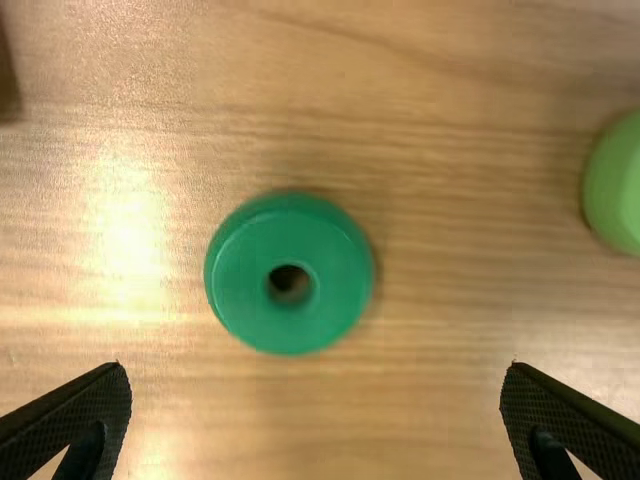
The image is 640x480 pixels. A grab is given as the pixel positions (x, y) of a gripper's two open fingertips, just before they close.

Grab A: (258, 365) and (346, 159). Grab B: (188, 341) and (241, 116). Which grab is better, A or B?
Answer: A

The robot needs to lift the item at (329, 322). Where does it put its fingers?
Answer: [[178, 253], [395, 277]]

